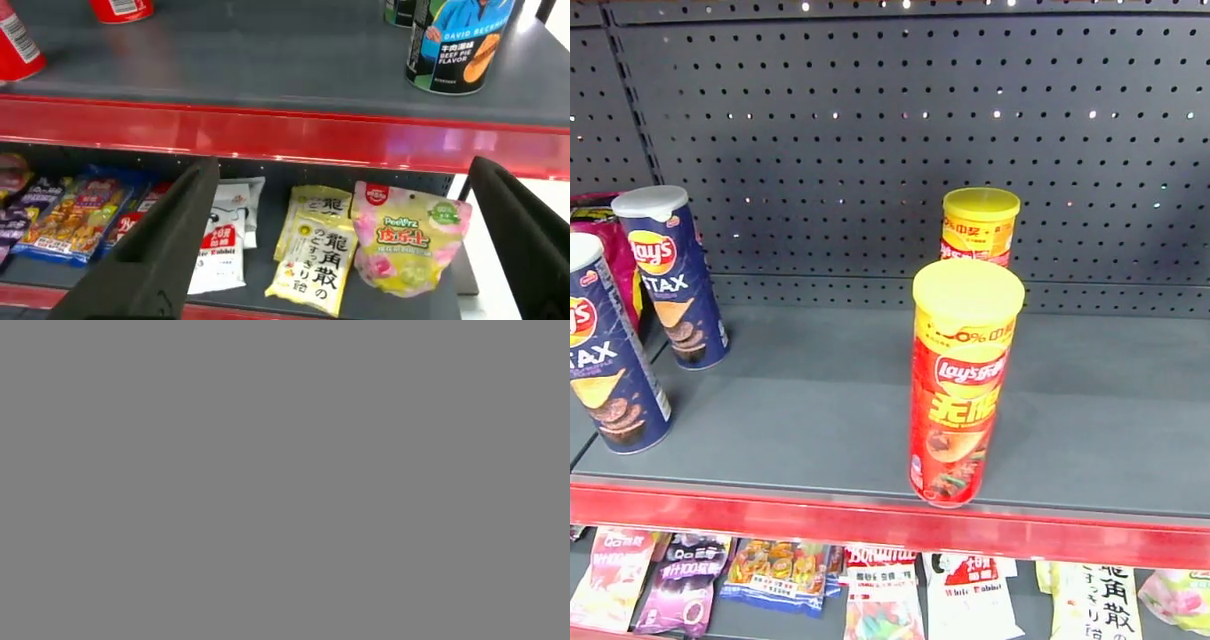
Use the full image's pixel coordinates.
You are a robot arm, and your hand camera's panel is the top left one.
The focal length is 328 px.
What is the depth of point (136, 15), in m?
0.390
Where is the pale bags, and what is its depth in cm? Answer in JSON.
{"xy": [318, 248], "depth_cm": 61.8}
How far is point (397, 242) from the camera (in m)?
0.518
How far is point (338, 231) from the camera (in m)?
0.650
